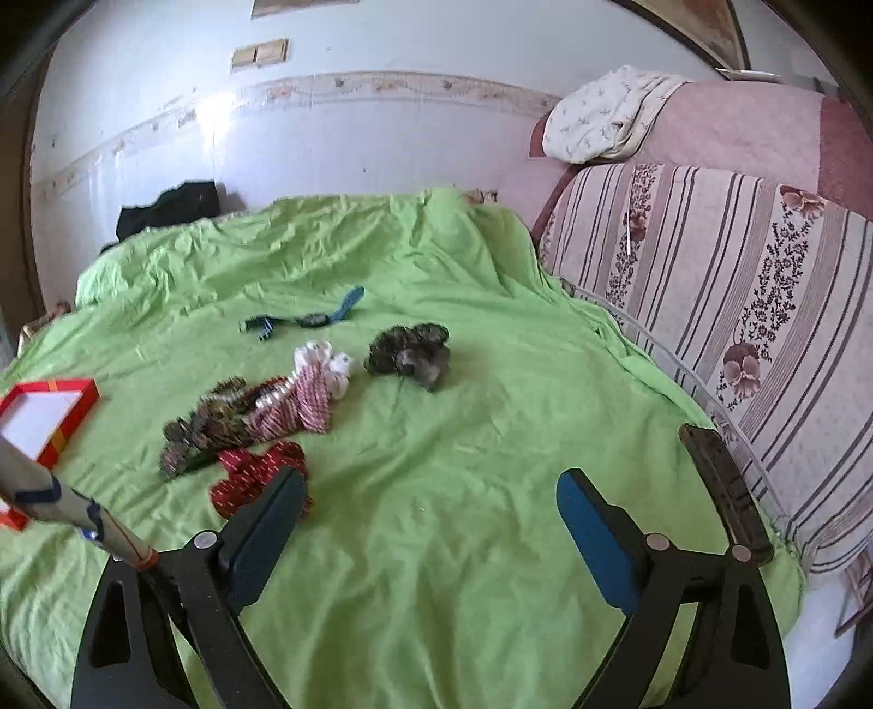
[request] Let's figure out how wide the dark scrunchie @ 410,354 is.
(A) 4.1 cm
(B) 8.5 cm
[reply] B
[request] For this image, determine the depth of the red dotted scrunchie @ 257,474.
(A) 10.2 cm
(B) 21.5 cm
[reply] B
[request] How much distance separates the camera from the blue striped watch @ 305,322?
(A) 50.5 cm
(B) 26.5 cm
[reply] A
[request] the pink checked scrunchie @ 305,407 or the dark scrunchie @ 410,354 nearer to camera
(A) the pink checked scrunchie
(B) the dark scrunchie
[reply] A
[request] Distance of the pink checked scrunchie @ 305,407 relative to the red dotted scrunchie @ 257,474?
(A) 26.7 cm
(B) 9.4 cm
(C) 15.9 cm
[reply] B
